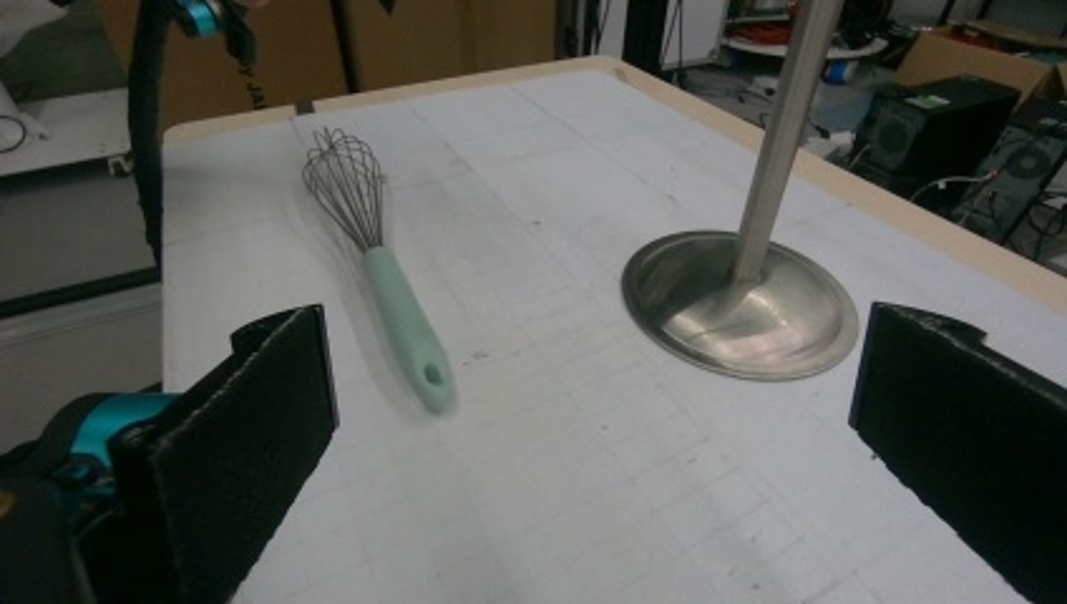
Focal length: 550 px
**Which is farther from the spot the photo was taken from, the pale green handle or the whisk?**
whisk

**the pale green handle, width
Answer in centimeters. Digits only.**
2.3

